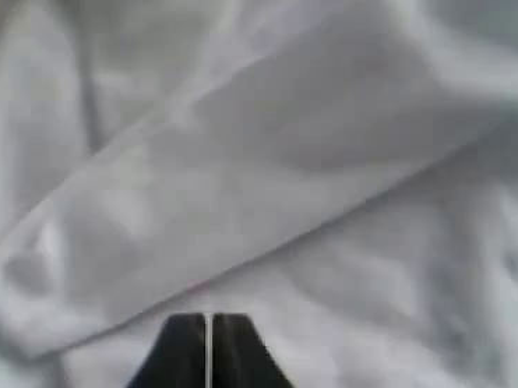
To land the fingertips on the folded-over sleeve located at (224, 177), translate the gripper 0.003 metres right, 0.003 metres up and 0.085 metres forward.
